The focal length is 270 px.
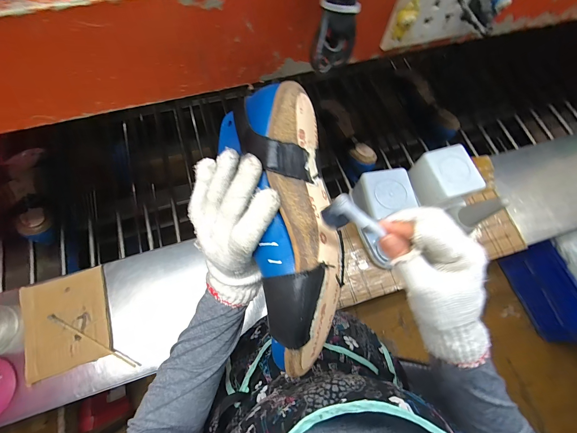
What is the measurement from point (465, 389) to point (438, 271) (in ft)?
0.405

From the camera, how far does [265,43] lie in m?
0.254

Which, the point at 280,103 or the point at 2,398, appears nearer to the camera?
the point at 280,103

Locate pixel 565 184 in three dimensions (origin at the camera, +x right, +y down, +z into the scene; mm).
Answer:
(736, -85, 720)

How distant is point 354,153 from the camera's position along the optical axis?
0.679m

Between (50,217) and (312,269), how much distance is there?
713mm

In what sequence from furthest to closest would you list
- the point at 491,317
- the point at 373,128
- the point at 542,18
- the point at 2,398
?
the point at 491,317 → the point at 373,128 → the point at 2,398 → the point at 542,18

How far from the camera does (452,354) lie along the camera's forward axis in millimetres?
243

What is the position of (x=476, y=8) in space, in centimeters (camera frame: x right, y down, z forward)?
(18.2, -20.1, 26.3)

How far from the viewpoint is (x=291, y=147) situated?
0.748ft

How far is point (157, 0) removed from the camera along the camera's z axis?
0.192 m

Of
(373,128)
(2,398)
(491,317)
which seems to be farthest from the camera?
(491,317)

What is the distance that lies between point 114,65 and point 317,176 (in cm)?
19.8

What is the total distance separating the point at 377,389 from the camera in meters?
0.195

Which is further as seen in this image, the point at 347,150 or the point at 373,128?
the point at 373,128

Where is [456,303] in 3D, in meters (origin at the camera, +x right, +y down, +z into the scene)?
(0.141, 0.073, 0.227)

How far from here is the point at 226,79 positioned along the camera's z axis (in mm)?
276

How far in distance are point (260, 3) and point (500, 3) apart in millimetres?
240

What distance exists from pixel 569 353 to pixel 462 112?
4.519 feet

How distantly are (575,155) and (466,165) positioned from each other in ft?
1.649

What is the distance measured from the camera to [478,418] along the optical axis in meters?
0.269

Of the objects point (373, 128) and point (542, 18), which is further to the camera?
point (373, 128)

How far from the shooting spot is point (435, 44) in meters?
0.320
